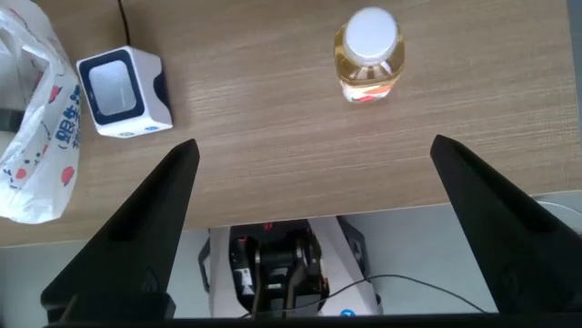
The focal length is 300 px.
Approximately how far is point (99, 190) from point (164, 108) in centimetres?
18.0

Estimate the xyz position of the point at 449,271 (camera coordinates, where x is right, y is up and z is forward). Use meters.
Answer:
(0.613, -0.420, 1.145)

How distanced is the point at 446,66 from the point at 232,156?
0.304m

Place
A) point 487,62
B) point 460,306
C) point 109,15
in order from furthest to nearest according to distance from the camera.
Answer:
point 460,306, point 109,15, point 487,62

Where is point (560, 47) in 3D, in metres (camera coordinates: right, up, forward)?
(0.313, 0.132, 0.345)

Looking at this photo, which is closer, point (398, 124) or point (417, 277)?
point (398, 124)

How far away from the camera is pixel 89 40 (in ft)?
1.553

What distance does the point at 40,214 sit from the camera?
44.1cm

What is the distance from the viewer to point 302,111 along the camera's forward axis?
1.334 ft

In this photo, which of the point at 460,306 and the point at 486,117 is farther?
the point at 460,306

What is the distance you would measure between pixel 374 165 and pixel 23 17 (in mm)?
516

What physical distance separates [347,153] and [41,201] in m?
0.450

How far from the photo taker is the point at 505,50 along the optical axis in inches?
14.00

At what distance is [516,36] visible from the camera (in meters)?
0.352

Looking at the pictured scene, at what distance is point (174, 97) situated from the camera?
1.458ft

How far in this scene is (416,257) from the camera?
3.828 ft

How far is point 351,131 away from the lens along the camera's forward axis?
0.395 meters

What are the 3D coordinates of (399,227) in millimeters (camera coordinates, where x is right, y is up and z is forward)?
(427, -255, 1170)

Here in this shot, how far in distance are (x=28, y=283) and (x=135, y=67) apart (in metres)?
1.636

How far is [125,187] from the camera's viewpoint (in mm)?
467

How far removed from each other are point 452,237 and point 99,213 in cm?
115.5

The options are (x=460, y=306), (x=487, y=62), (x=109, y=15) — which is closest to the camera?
(x=487, y=62)
